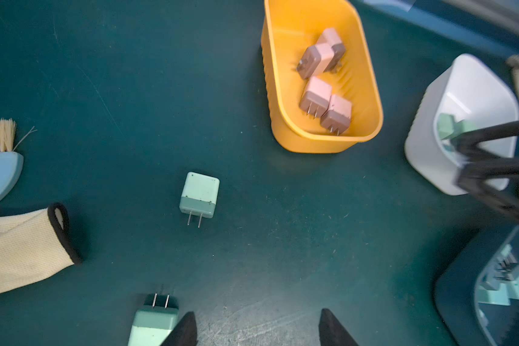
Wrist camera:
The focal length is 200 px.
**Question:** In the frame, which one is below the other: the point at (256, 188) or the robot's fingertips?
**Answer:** The robot's fingertips

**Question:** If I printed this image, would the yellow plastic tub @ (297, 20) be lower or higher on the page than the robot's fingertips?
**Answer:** Higher

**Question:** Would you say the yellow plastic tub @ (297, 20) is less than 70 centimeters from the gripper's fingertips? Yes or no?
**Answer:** Yes

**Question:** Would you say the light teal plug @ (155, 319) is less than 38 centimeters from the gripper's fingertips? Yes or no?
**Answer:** Yes

